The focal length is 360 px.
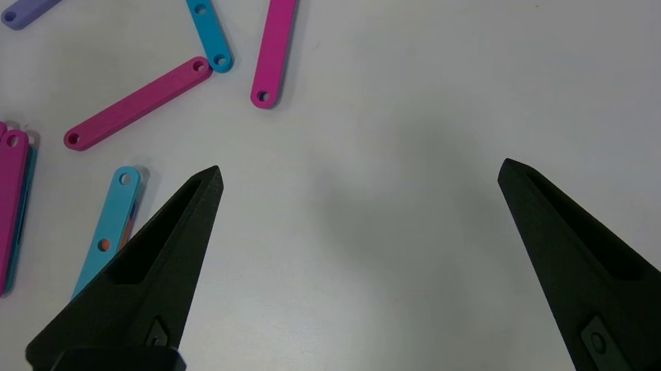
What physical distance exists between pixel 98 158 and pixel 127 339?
10.54 inches

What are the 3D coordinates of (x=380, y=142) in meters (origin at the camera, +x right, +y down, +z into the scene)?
(0.038, -0.032, 0.275)

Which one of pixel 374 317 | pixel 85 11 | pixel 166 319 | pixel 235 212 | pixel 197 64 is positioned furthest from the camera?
pixel 85 11

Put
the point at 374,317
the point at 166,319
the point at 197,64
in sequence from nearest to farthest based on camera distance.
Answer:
1. the point at 166,319
2. the point at 374,317
3. the point at 197,64

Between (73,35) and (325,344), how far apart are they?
329 millimetres

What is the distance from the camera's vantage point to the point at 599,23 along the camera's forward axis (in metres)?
0.286

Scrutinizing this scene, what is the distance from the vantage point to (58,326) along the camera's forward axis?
6.6 cm

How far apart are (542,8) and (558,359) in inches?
10.52

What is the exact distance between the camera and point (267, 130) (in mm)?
282

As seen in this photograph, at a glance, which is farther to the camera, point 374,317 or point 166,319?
point 374,317

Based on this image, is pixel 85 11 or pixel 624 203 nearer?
pixel 624 203

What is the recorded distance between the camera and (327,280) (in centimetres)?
25.5

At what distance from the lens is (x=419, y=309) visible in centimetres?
24.7

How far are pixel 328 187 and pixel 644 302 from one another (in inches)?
8.31

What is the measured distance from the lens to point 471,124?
27.4cm

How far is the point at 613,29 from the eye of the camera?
0.933ft

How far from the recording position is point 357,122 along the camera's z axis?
279 millimetres

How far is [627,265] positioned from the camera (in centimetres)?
7.7

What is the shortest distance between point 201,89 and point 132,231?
0.404 ft

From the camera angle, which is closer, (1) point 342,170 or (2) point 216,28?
(1) point 342,170

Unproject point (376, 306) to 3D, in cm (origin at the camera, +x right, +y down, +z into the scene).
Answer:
(3.2, 8.4, 24.9)

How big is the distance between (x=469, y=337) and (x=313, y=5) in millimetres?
283

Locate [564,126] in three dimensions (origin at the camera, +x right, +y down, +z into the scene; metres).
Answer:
(0.177, -0.045, 0.270)
